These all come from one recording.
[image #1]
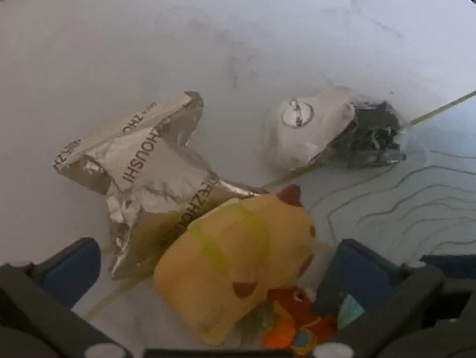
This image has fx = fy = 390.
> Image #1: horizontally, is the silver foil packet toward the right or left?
left
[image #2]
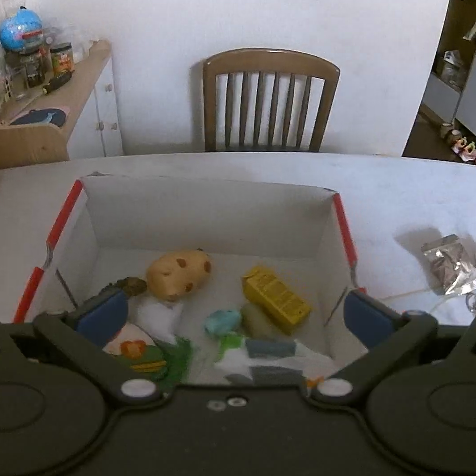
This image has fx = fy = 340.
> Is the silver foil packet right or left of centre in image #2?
right
